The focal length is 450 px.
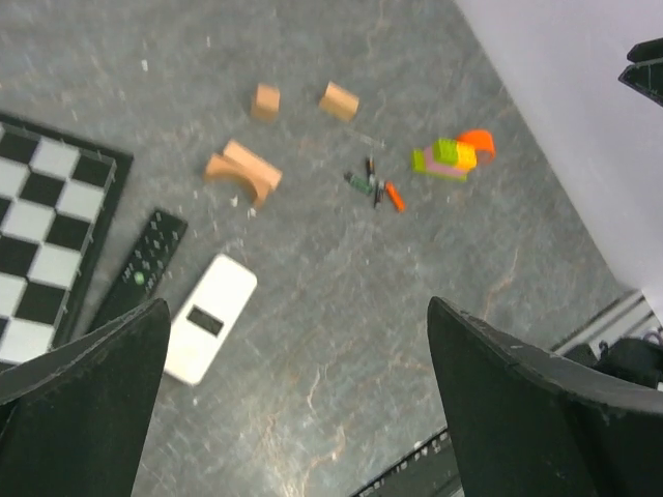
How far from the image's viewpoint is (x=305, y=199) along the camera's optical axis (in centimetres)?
57.1

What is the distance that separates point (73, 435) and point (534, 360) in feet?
0.302

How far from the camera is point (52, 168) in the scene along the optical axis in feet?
1.391

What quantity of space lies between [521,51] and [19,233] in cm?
85.6

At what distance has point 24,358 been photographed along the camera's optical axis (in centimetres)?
36.3

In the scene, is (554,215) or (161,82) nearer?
(161,82)

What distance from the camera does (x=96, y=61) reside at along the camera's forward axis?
1.655ft

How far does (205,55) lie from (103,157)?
0.215m

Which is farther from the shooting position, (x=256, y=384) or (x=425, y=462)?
(x=425, y=462)

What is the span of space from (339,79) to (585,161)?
1.552 feet

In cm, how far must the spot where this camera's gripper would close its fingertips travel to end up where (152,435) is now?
34.0

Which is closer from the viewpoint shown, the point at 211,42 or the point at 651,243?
the point at 211,42

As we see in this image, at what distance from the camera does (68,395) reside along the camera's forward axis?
8.1 cm

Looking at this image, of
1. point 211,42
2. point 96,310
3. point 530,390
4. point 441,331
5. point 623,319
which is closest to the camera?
point 530,390

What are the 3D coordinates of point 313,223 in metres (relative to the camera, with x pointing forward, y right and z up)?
(0.565, -0.024, 0.032)

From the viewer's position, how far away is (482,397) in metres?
0.105

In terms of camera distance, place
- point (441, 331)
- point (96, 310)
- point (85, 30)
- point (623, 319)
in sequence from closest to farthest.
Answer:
point (441, 331), point (96, 310), point (85, 30), point (623, 319)

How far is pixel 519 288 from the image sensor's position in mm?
691

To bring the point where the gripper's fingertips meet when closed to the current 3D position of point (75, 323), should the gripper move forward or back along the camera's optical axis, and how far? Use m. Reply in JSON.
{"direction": "forward", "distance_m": 0.244}

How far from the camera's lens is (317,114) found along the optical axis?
24.70 inches

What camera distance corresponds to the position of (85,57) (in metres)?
0.499

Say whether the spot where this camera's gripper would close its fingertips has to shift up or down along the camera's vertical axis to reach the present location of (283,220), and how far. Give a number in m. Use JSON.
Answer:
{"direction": "up", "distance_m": 0.054}

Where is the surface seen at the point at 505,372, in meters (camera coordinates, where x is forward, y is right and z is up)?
(0.093, 0.035, -0.025)

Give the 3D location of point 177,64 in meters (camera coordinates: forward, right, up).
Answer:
(0.551, -0.194, 0.232)

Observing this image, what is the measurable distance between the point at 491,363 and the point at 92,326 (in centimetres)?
40.1

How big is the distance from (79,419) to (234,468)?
393mm

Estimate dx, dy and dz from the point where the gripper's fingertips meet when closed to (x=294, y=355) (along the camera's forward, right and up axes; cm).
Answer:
(34.8, -3.0, -10.0)
